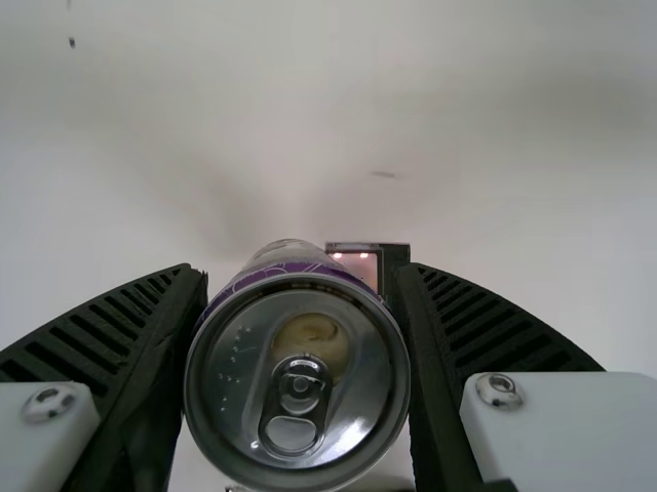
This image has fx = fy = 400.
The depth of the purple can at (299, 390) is 9.6 cm.
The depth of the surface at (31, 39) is 29.1 cm.
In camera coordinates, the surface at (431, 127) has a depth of 34.1 cm.
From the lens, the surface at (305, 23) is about 32.6 cm away.
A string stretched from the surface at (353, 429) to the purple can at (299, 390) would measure 1.8 cm.
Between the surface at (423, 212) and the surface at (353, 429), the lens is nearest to the surface at (353, 429).
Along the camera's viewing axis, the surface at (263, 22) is 32.0 cm out.
